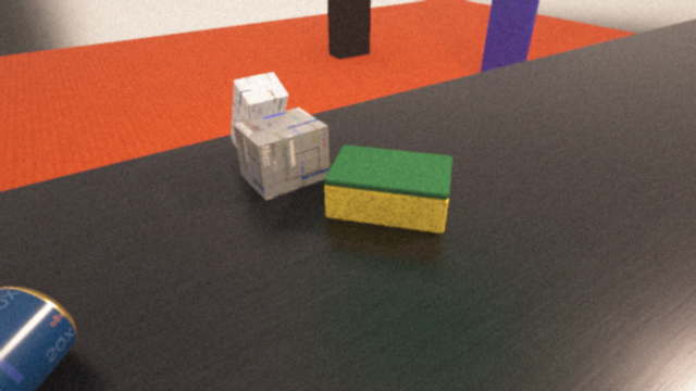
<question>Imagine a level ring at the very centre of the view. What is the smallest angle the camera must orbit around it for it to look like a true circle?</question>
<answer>About 56 degrees</answer>
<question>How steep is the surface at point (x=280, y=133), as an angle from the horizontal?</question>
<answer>About 0 degrees</answer>
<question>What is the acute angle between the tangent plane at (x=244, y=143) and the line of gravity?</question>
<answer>About 1 degree</answer>
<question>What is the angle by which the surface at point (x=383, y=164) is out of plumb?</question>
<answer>About 90 degrees</answer>
